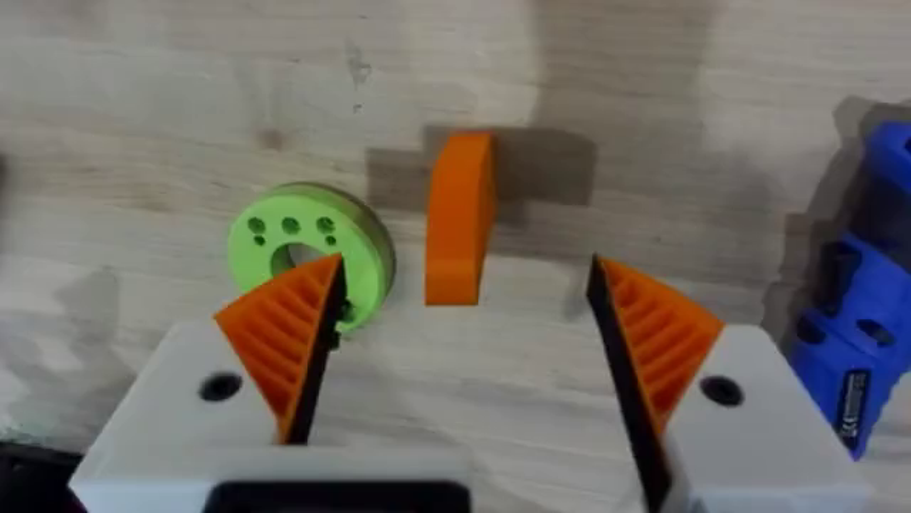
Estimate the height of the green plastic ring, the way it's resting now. 1 inch
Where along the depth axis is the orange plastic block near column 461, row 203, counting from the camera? 8 inches
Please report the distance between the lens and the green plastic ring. 11 inches
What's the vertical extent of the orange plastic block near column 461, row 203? 3 inches
